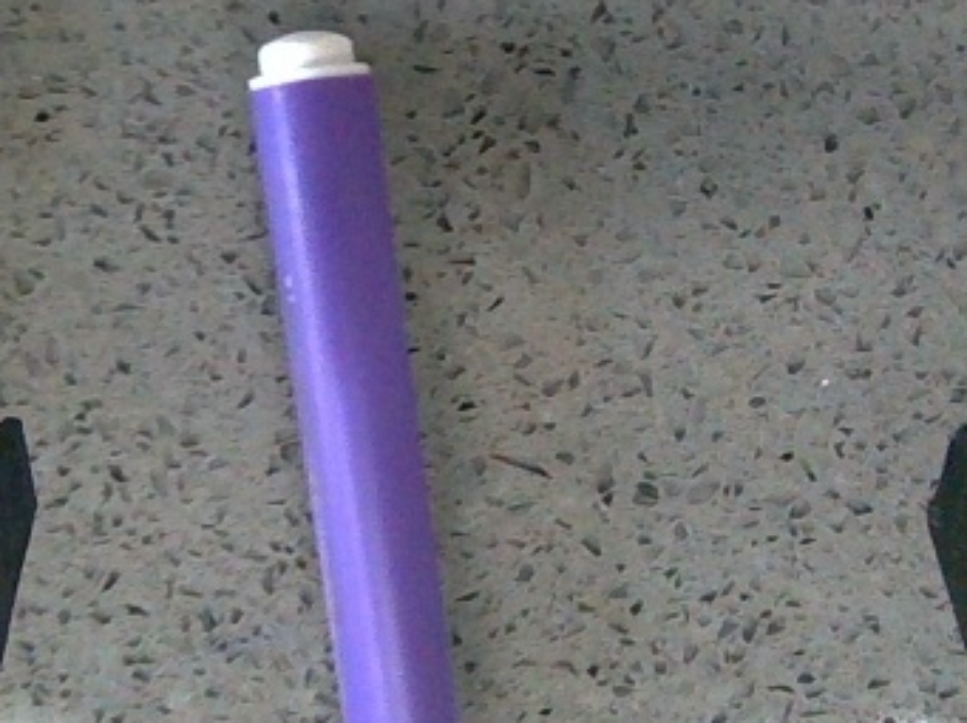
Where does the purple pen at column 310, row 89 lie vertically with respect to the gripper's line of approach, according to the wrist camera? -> up: 17 mm
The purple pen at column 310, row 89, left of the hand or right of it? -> left
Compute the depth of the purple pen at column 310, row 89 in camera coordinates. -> roughly 134 mm
